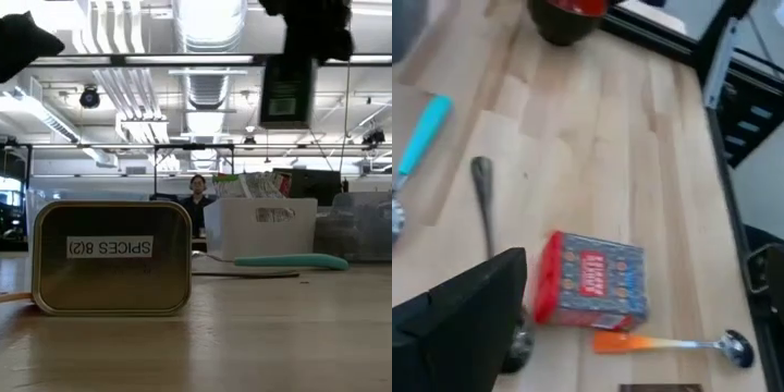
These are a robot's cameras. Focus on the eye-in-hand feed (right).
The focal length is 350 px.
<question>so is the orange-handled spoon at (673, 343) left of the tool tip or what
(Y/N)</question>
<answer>N</answer>
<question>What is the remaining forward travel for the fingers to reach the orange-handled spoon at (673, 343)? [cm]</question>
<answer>14.5cm</answer>
